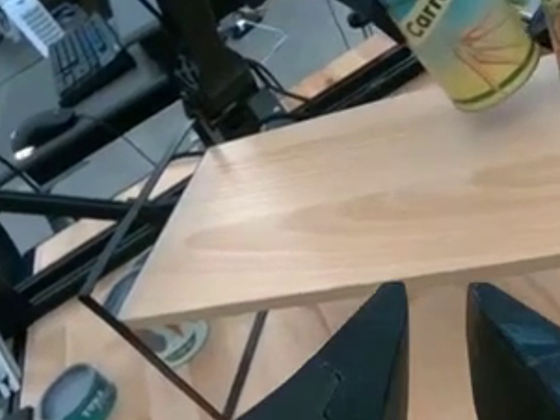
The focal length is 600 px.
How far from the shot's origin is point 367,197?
407 mm

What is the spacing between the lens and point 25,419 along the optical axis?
26.43 inches

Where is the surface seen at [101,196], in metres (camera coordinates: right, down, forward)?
(-0.303, -0.025, 1.120)

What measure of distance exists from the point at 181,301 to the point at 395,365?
368mm

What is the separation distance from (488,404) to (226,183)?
442mm

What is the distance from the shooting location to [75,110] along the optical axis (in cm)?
113.2

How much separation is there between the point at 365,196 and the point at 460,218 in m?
0.081

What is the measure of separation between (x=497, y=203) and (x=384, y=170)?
0.100 metres

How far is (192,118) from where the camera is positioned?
29.17 inches

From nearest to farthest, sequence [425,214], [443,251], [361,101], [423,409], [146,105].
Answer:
[443,251] → [425,214] → [423,409] → [361,101] → [146,105]

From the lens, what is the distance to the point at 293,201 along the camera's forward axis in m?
0.450

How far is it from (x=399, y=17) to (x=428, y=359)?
0.263 metres

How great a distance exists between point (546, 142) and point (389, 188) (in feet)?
0.349

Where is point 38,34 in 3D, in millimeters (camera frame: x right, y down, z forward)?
(-1223, -911, 3352)

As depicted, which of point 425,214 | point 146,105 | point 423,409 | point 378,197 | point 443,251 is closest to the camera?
point 443,251

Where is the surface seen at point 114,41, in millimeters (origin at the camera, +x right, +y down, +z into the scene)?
(-313, -327, 1236)

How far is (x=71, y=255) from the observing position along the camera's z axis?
0.842m

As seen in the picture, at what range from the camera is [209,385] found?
1.882 feet

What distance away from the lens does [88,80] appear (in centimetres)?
116.7

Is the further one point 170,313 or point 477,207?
point 170,313

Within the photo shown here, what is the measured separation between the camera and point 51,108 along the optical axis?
1188mm

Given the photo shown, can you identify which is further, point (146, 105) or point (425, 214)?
point (146, 105)

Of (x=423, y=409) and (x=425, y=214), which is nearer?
(x=425, y=214)
